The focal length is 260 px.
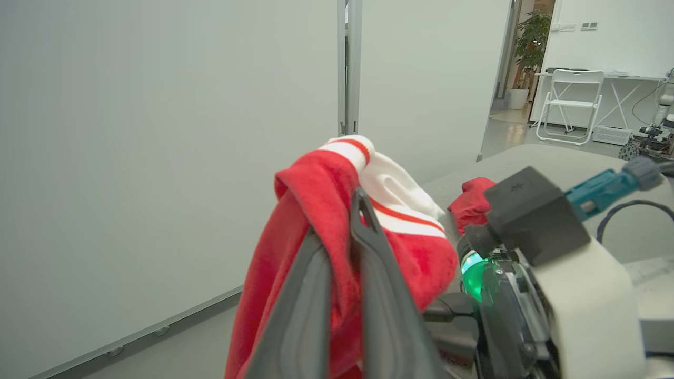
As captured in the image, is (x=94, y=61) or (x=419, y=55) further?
(x=419, y=55)

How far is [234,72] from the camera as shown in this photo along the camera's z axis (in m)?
0.523

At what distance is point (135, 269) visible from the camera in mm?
513

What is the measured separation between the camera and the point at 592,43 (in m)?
2.475

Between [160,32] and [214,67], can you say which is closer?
[160,32]

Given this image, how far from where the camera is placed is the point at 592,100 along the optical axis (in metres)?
2.461

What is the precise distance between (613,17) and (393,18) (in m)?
3.160

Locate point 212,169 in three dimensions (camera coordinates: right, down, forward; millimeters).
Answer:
(-269, -27, 558)

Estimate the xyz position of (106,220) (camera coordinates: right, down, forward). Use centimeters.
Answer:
(-42.4, 7.1, 46.0)

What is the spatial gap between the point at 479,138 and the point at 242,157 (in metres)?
1.184

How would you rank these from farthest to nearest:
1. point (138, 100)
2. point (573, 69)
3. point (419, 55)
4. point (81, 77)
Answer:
point (573, 69) → point (419, 55) → point (138, 100) → point (81, 77)

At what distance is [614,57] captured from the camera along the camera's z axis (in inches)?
92.61

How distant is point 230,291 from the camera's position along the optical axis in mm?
675

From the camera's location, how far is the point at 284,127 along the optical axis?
0.640 meters

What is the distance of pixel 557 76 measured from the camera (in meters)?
2.595

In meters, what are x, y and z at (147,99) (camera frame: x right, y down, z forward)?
(-0.332, -0.144, 0.442)

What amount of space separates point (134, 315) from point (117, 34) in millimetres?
546

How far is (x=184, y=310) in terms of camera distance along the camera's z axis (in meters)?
0.606

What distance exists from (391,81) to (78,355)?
1022mm

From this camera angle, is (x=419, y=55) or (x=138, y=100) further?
(x=419, y=55)

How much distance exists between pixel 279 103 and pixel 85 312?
0.581 meters

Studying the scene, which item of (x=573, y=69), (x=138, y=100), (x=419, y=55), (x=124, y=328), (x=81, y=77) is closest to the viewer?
(x=81, y=77)

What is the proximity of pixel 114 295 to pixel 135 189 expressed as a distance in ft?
0.748
